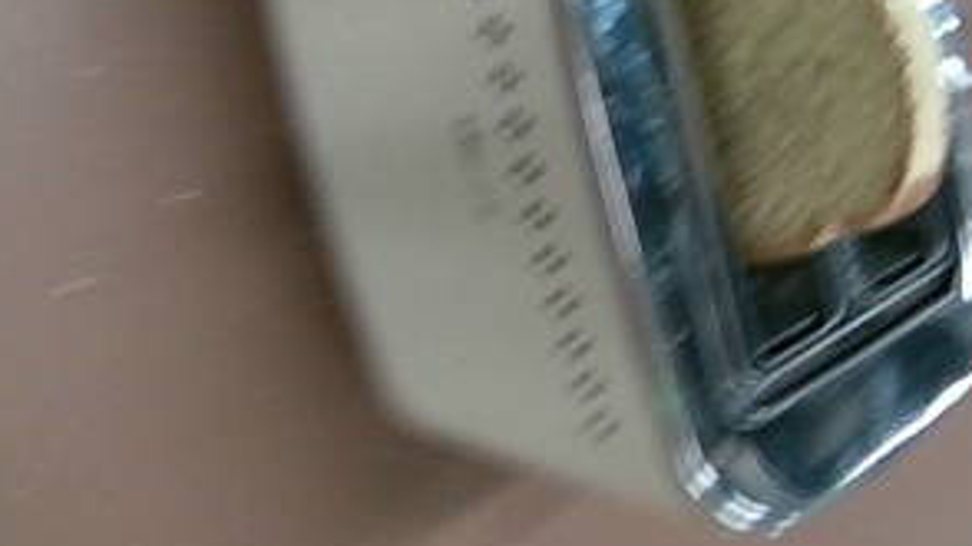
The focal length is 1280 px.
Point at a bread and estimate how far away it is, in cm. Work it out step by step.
Pixel: (805, 21)
Edge pixels: (694, 77), (926, 26)
Size in the image = sqrt((926 - 694)**2 + (77 - 26)**2) = 238 px
True size ~ 6.2 cm
Depth = focal length * true size / size in the image = 1280 * 6.2 / 238 = 33.3 cm
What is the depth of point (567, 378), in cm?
37.1
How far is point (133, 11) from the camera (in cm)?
43.3
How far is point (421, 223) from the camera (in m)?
0.404
